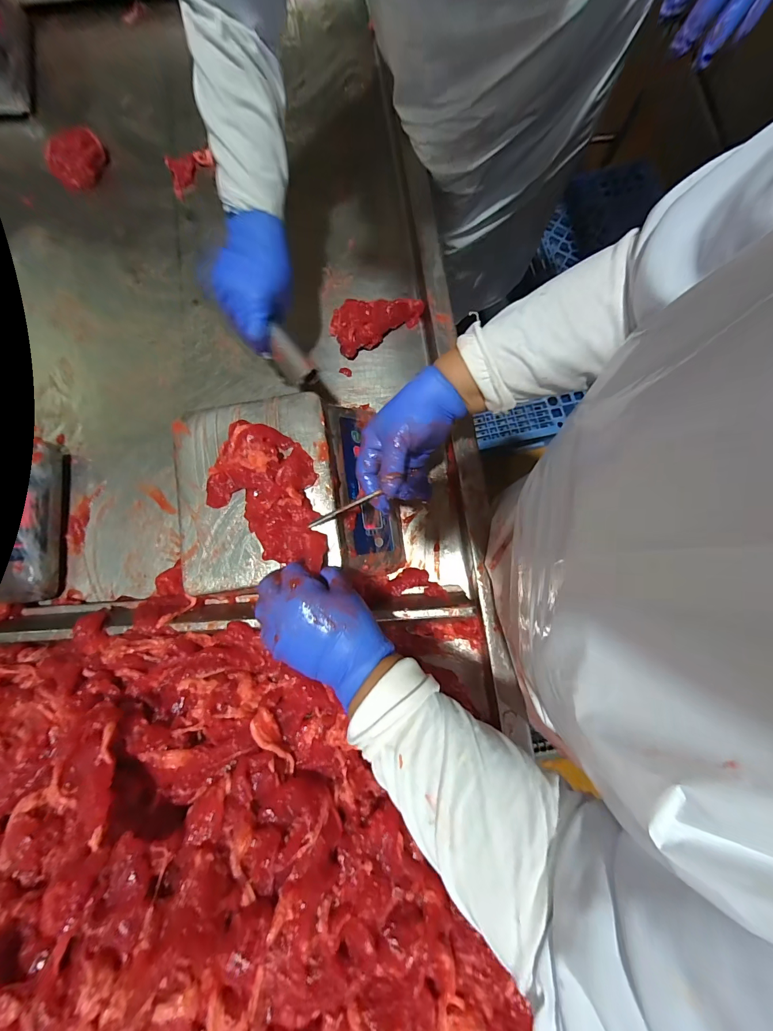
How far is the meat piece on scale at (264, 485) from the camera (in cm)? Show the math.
Opposite edges: (265, 425), (265, 561)
True size ≈ 15.5 cm
Size in the image = 561 - 425 = 136 px
Focal length ≈ 360 px
Distance from the camera = focal length × true size / size in the image = 360 × 15.5 / 136 = 41.0 cm
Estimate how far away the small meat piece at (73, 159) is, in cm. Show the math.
Opposite edges: (76, 126), (76, 191)
True size ≈ 11.2 cm
Size in the image = 191 - 126 = 65 px
Distance from the camera = focal length × true size / size in the image = 360 × 11.2 / 65 = 62.0 cm
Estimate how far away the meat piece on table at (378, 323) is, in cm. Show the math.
Opposite edges: (339, 347), (424, 303)
True size ≈ 14.9 cm
Size in the image = √((424 - 339)² + (347 - 303)²) = 96 px
Distance from the camera = focal length × true size / size in the image = 360 × 14.9 / 96 = 55.9 cm
